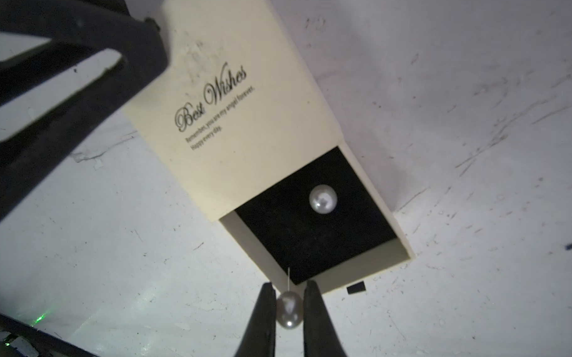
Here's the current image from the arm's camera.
<question>Calculate the distance from pixel column 50, row 58 to the cream jewelry box seen at column 231, row 98.</question>
<answer>That's roughly 90 millimetres.</answer>
<question>Order pixel column 523, row 134 and pixel column 49, row 343 by distance to the camera: which is closest?</question>
<answer>The closer one is pixel column 523, row 134.</answer>
<question>Work out how far pixel column 50, row 58 is from the camera's viewpoint.</question>
<answer>I'd say 98 millimetres.</answer>
<question>Depth reading at the cream jewelry box seen at column 231, row 98?</question>
<answer>Around 87 millimetres.</answer>
<question>Along the viewing direction, how far away is pixel column 263, row 66?</question>
<answer>The depth is 80 millimetres.</answer>
<question>How far from the camera would you say pixel column 372, row 10 is?</question>
<answer>Pixel column 372, row 10 sits about 96 millimetres away.</answer>
<question>Estimate how far from the lens pixel column 272, row 164 is.</question>
<answer>Pixel column 272, row 164 sits about 94 millimetres away.</answer>
